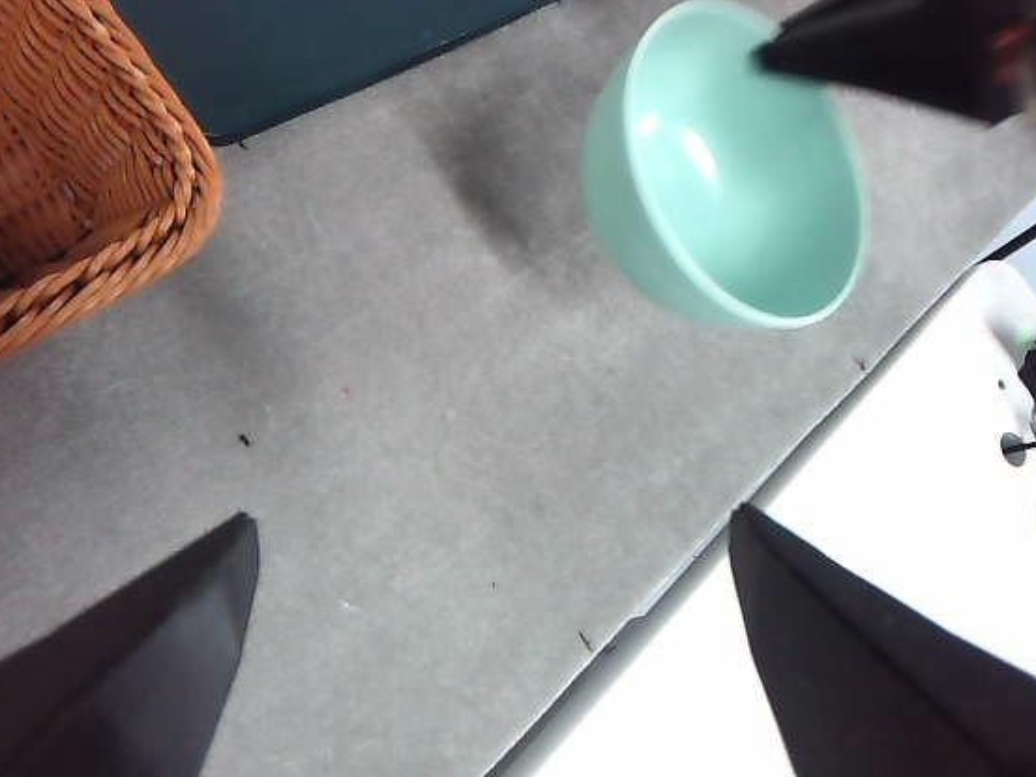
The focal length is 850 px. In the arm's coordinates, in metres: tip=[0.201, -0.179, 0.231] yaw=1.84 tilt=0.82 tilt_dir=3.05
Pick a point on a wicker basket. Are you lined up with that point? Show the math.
Wicker basket: at (102, 182)
Spot straight below the gripper: (293, 626)
Error right in the image ≈ -0.083 m
Error up in the image ≈ 0.142 m
Image right, in the arm's axes = (cos(yaw), sin(yaw)) = (cos(1.84), sin(1.84)) = (-0.266, 0.964)
Image up, in the arm's axes = (-sin(yaw), cos(yaw)) = (-0.964, -0.266)
Move = error right × image right + error up × image up = -0.083 × (-0.266, 0.964) + 0.142 × (-0.964, -0.266) = (-0.115, -0.118) m
New position = tip + move = (0.201, -0.179) + (-0.115, -0.118) = (0.086, -0.297) m
Length of the move = √((-0.115)² + (-0.118)²) = 0.165 m
Lined up (within 0.02 m)? 0.165 ≥ 0.02, so no
